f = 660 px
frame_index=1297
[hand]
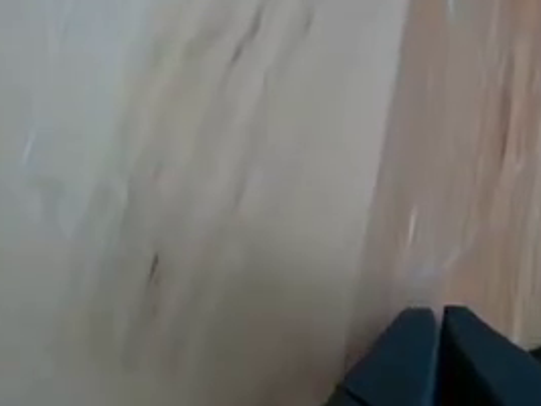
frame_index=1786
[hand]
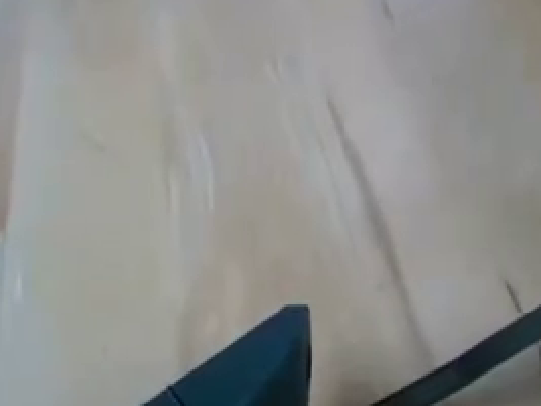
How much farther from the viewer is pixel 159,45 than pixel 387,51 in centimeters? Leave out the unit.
3.5

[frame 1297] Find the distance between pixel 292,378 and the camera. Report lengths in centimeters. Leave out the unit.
10.3

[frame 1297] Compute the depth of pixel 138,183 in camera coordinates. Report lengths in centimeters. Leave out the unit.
10.6

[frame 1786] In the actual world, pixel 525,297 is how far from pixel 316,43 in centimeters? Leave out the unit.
8.4

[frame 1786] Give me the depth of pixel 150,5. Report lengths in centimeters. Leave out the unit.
19.9

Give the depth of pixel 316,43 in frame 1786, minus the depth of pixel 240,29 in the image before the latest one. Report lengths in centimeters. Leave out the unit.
5.0

